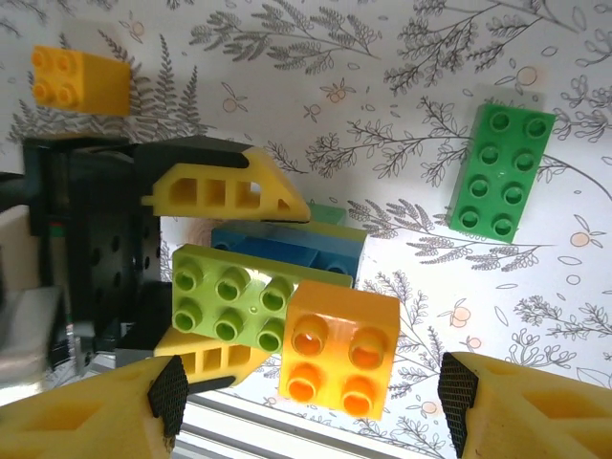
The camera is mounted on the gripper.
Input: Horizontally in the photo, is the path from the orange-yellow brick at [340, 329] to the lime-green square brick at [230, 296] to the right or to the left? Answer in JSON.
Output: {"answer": "left"}
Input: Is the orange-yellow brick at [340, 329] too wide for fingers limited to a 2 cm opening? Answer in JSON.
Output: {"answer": true}
